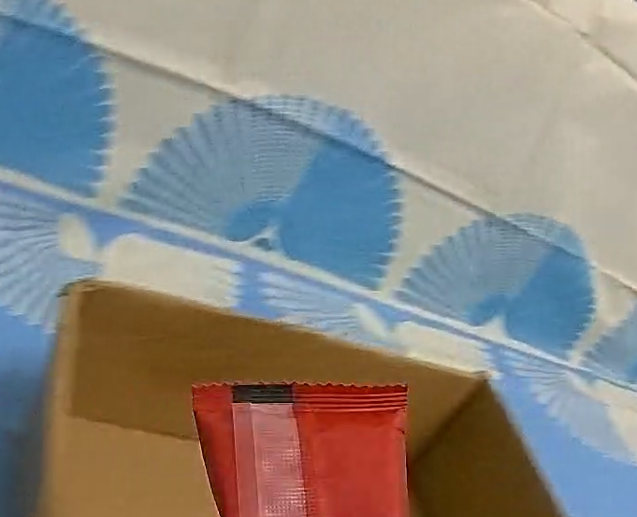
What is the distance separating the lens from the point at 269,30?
591 mm

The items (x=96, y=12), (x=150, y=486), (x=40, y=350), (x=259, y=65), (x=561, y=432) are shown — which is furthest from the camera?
(x=561, y=432)

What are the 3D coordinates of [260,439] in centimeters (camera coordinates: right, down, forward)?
(-1.4, 4.2, 15.7)

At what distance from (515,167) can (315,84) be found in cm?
23.8

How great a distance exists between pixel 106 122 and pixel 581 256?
1.797 feet

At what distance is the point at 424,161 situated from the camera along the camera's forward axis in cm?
68.4

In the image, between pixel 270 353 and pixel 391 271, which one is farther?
pixel 391 271

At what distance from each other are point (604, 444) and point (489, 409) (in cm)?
36.9

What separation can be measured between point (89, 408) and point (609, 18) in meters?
0.648

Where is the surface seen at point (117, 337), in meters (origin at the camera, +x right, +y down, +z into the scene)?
(-0.111, 0.042, 0.372)

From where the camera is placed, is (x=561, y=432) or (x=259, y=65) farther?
(x=561, y=432)

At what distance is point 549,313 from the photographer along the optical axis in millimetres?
808

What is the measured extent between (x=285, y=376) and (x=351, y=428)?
256mm

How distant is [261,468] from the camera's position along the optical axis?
15.3 centimetres

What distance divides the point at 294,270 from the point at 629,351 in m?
0.495

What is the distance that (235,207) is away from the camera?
0.643m

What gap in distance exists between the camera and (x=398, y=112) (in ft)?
2.155

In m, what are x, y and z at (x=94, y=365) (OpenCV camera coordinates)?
(-0.128, 0.058, 0.380)

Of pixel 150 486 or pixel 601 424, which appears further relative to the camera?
pixel 601 424

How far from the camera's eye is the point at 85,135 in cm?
57.1

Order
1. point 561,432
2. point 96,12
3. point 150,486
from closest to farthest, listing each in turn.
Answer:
1. point 150,486
2. point 96,12
3. point 561,432

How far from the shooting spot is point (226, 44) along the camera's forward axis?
0.583 meters

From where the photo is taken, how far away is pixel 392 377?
434 mm
